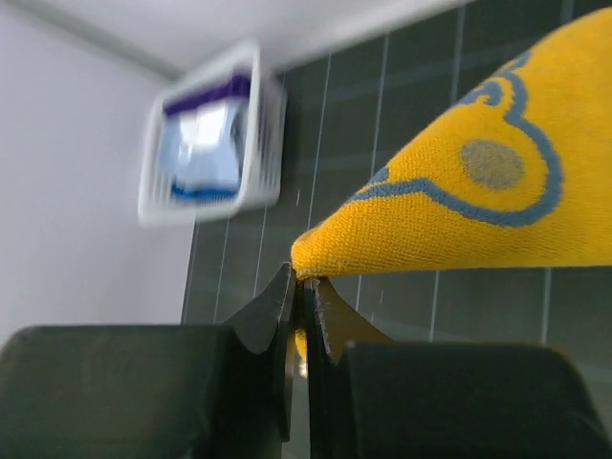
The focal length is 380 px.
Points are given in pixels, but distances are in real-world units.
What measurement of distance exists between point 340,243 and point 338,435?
0.081 m

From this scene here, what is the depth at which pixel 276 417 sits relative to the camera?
6.4cm

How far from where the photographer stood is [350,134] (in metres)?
0.544

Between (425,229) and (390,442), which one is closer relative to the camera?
(390,442)

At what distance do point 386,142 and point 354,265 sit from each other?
1.333ft

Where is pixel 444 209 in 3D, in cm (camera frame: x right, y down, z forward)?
(4.5, -0.6, 12.3)

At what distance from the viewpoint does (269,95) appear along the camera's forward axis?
1.936 ft

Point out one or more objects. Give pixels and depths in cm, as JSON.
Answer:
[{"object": "yellow towel", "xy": [459, 207], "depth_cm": 12.4}]

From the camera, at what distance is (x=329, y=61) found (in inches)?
23.41

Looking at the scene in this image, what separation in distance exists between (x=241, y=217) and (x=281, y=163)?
0.133 m

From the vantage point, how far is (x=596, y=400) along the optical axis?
316 mm

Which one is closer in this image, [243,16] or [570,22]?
[570,22]

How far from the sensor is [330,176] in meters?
0.558

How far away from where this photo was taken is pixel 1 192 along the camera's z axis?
0.605 m

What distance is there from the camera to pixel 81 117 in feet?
2.251

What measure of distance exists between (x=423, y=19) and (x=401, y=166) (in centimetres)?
45.2

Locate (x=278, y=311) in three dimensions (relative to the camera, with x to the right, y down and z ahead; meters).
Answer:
(-0.007, 0.020, 0.092)

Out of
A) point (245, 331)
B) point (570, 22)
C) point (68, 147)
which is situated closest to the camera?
point (245, 331)
